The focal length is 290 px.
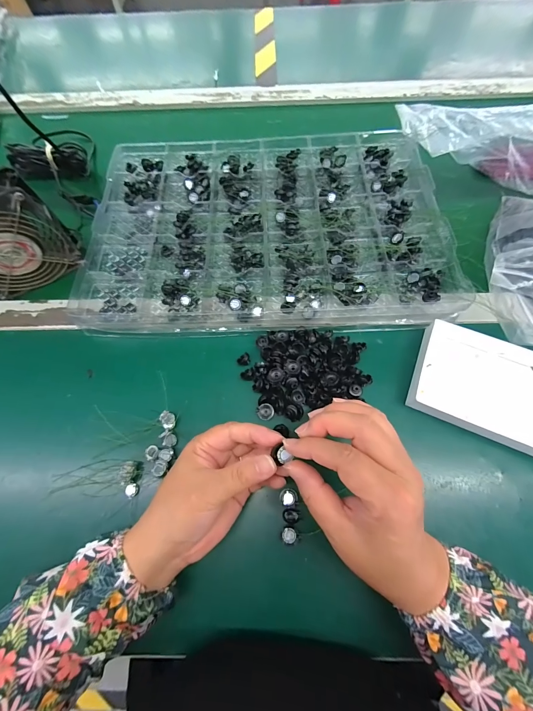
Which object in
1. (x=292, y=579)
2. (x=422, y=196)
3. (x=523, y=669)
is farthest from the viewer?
(x=422, y=196)

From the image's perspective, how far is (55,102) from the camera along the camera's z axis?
1.784ft

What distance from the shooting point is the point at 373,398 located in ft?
1.027

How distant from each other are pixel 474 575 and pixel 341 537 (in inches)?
4.11

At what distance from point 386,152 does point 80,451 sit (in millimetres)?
548

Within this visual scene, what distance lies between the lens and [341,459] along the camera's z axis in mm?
177

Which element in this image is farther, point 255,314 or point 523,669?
point 255,314

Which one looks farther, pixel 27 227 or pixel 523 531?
pixel 27 227

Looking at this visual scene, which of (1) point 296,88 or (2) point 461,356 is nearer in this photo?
(2) point 461,356

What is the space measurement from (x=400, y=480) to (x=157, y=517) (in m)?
0.165

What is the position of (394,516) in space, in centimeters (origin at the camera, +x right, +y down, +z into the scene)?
(7.0, 8.8, 16.0)

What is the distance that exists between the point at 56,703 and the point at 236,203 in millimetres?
503

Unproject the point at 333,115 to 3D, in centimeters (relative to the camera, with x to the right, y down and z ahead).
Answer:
(12.2, -43.3, 52.9)

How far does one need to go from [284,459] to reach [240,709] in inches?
7.67

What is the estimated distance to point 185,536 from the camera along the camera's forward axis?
0.661 feet

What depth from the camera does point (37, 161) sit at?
47.5 cm

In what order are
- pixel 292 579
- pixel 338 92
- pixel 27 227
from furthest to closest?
1. pixel 338 92
2. pixel 27 227
3. pixel 292 579

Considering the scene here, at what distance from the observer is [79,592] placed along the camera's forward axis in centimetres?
19.8

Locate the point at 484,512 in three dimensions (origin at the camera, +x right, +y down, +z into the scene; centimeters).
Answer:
(20.4, 14.7, 27.4)

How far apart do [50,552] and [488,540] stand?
1.311 ft

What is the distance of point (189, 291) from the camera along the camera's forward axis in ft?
1.133

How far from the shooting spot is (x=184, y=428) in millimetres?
307

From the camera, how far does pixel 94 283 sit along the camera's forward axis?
1.151 ft
